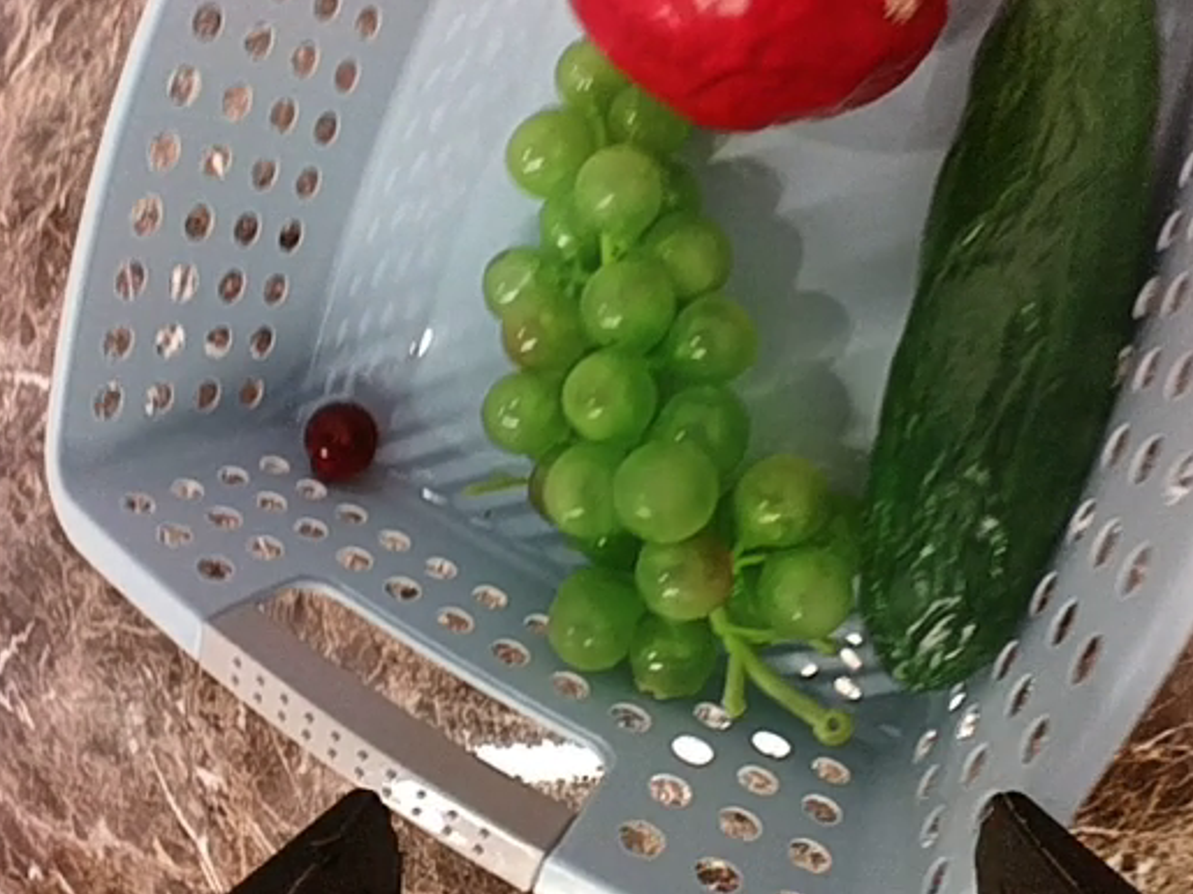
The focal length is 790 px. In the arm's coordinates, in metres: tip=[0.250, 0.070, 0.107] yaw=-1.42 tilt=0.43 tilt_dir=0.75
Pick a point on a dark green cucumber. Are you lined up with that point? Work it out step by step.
Dark green cucumber: pixel (1020, 302)
Spot straight below the gripper: (773, 657)
Offset right in the picture: about 0.045 m
Offset up in the picture: about 0.072 m
Picture right, in the arm's axes = (cos(yaw), sin(yaw)) = (cos(-1.42), sin(-1.42)) = (0.150, -0.989)
Picture up, in the arm's axes = (-sin(yaw), cos(yaw)) = (0.989, 0.150)
Move = offset right * picture right + offset up * picture up = 0.045 * (0.150, -0.989) + 0.072 * (0.989, 0.150) = (0.078, -0.034) m
New position = tip + move = (0.250, 0.070) + (0.078, -0.034) = (0.328, 0.036) m
Length of the move = sqrt(0.078^2 + (-0.034)^2) = 0.085 m
Lined up (within 0.02 m)? 0.085 >= 0.02, so no
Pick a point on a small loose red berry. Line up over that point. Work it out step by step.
Small loose red berry: pixel (341, 438)
Spot straight below the gripper: (773, 657)
Offset right in the picture: about -0.116 m
Offset up in the picture: about 0.043 m
Picture right, in the arm's axes = (cos(yaw), sin(yaw)) = (cos(-1.42), sin(-1.42)) = (0.150, -0.989)
Picture up, in the arm's axes = (-sin(yaw), cos(yaw)) = (0.989, 0.150)
Move = offset right * picture right + offset up * picture up = -0.116 * (0.150, -0.989) + 0.043 * (0.989, 0.150) = (0.025, 0.121) m
New position = tip + move = (0.250, 0.070) + (0.025, 0.121) = (0.275, 0.191) m
Length of the move = sqrt(0.025^2 + 0.121^2) = 0.124 m
Lined up already (within 0.02 m)? 0.124 >= 0.02, so no
